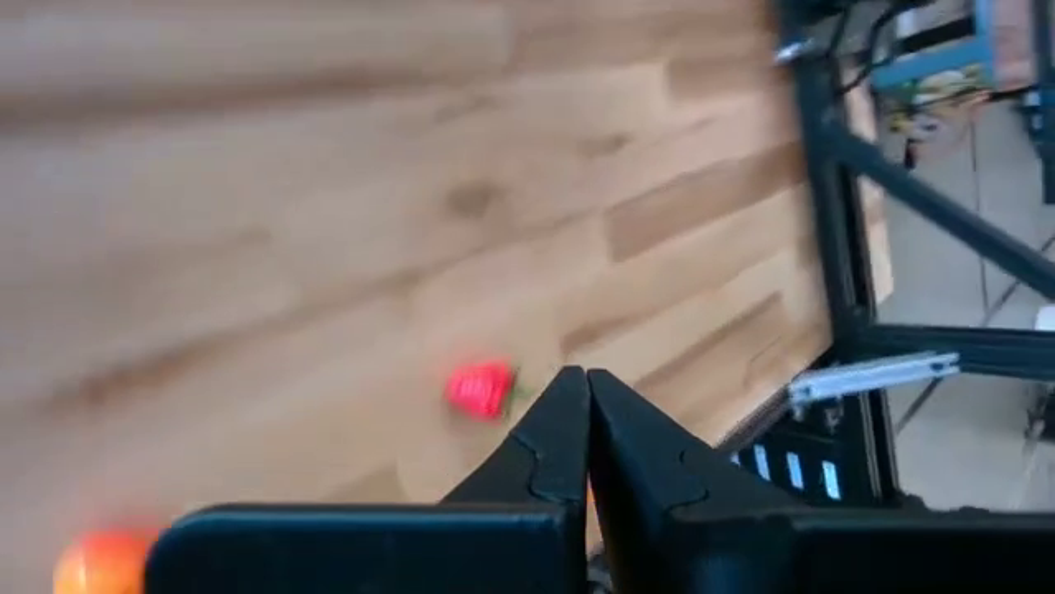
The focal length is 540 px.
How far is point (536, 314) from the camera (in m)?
0.335
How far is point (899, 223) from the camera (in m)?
2.868
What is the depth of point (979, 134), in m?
3.228
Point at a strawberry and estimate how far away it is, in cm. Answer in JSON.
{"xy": [480, 391], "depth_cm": 28.5}
